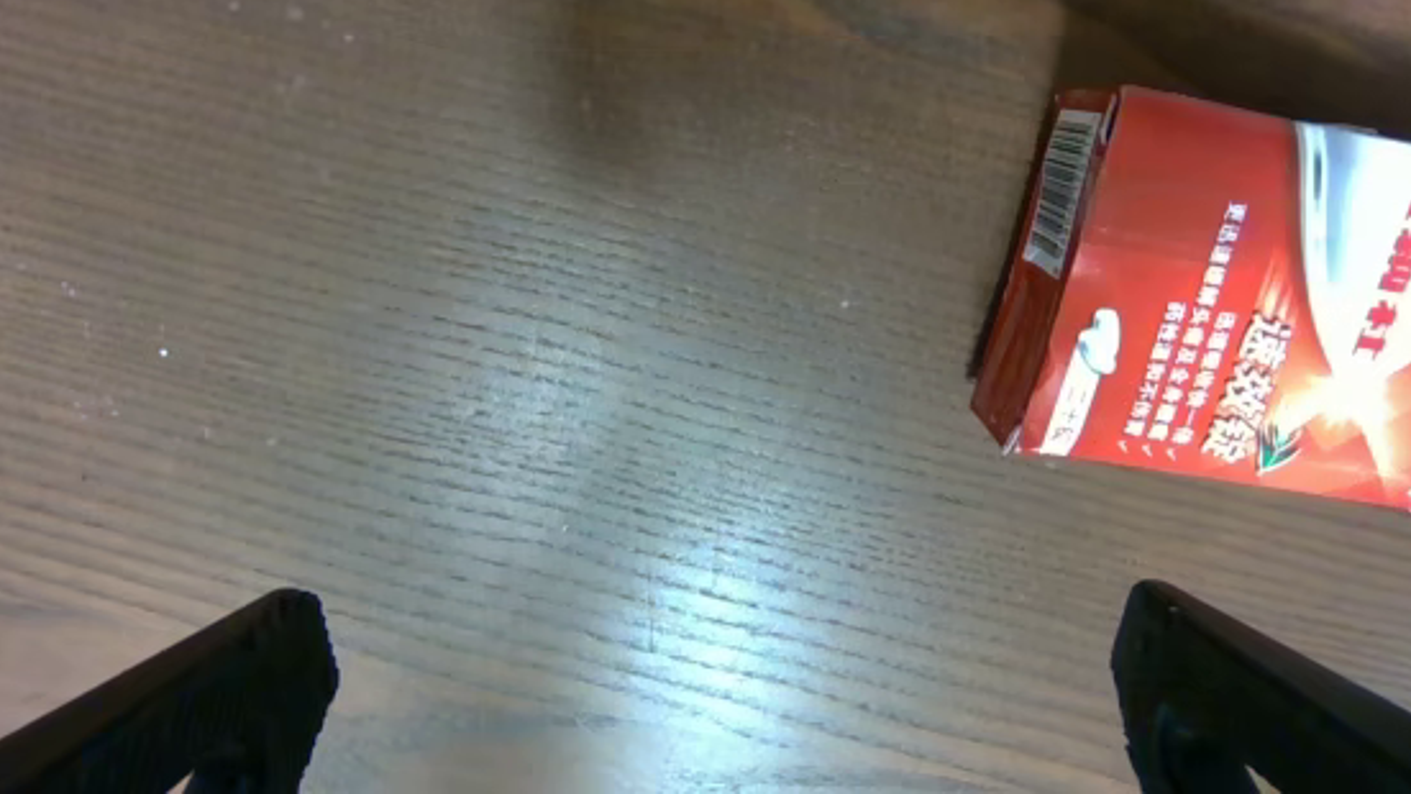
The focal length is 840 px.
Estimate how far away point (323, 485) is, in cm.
20.4
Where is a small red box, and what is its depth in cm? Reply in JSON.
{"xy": [1263, 280], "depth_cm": 14.9}
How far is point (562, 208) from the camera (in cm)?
18.2
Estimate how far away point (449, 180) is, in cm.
18.1
